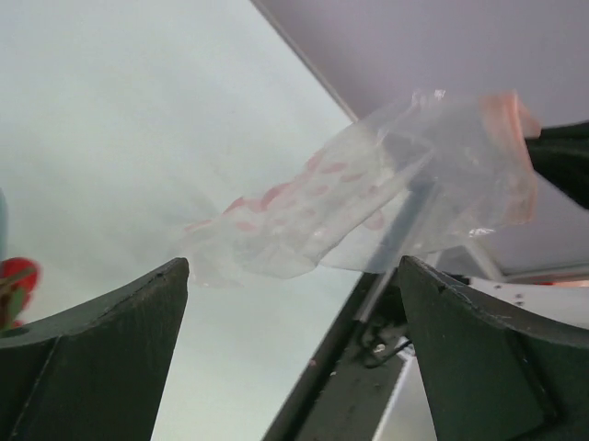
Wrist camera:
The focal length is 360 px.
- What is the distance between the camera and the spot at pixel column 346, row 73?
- 72.8 cm
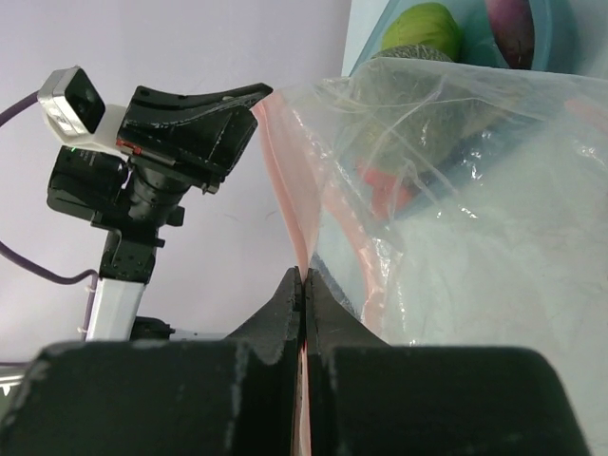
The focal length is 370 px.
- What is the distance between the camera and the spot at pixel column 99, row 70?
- 70.9 cm
